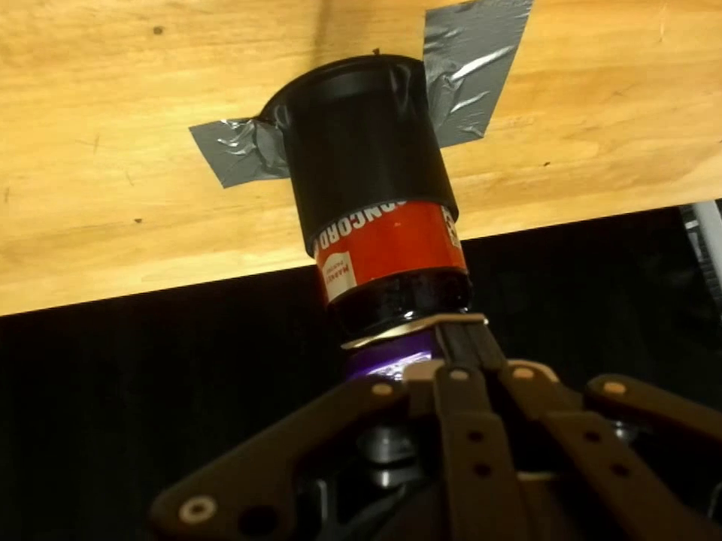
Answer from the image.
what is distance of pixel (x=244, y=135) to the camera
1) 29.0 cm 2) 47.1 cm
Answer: 1
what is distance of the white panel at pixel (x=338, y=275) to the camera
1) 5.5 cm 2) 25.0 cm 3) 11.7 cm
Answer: 2
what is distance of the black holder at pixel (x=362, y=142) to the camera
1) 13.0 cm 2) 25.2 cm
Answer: 2
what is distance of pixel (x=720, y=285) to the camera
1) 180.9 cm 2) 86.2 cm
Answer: 2
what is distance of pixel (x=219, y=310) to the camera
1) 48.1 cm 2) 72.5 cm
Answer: 2
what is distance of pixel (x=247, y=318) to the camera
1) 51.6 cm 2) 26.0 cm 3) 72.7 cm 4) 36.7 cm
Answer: 3
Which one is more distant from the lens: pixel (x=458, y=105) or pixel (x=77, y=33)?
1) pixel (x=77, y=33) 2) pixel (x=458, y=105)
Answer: 2
